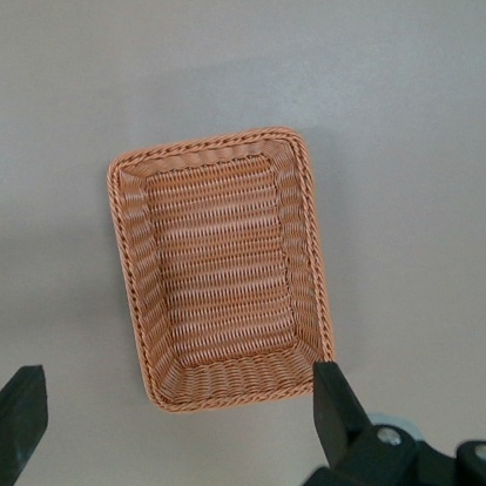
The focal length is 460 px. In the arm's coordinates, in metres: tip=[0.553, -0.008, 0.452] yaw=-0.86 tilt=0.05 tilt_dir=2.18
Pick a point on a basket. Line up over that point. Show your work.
Basket: at (214, 213)
Spot straight below the gripper: (216, 214)
Offset right in the image: about -0.003 m
Offset up in the image: about 0.001 m
Image right, in the arm's axes = (cos(yaw), sin(yaw)) = (cos(-0.86), sin(-0.86)) = (0.652, -0.758)
Image up, in the arm's axes = (-sin(yaw), cos(yaw)) = (0.758, 0.652)
Move = offset right * image right + offset up * image up = -0.003 * (0.652, -0.758) + 0.001 * (0.758, 0.652) = (-0.001, 0.003) m
New position = tip + move = (0.553, -0.008) + (-0.001, 0.003) = (0.552, -0.005) m
Distance to move = sqrt((-0.001)^2 + 0.003^2) = 0.003 m
Lined up to begin with (within 0.02 m)? 0.003 < 0.02, so yes
